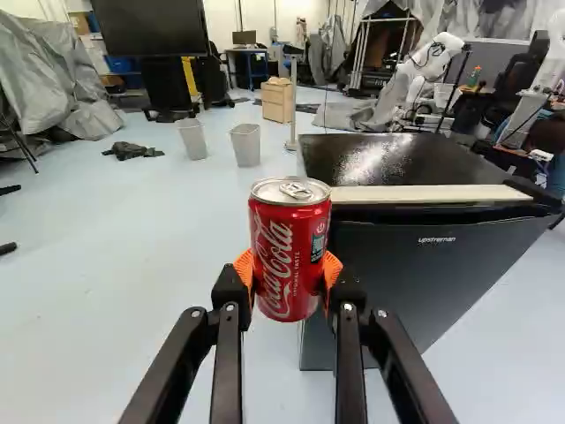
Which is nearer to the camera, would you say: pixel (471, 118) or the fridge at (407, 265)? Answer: the fridge at (407, 265)
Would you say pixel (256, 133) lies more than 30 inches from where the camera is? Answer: yes
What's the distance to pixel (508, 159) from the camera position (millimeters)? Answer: roughly 1140 millimeters
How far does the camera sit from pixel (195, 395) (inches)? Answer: roughly 30.2 inches
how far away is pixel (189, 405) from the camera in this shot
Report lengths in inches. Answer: roughly 29.3 inches
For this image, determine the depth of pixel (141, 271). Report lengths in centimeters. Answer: roughly 121.3 centimeters
